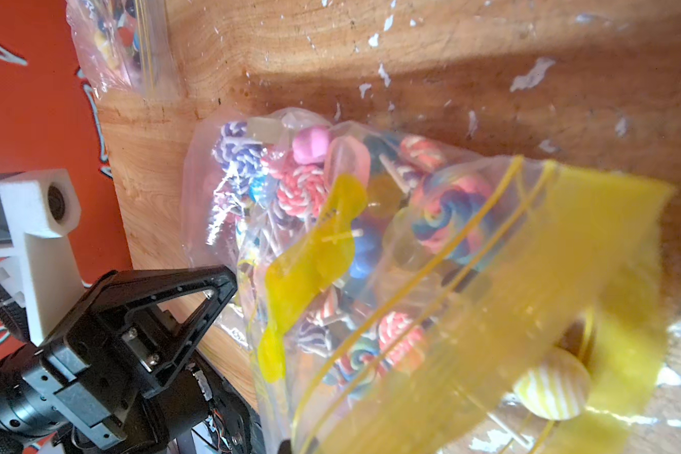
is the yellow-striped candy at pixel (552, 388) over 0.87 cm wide Yes
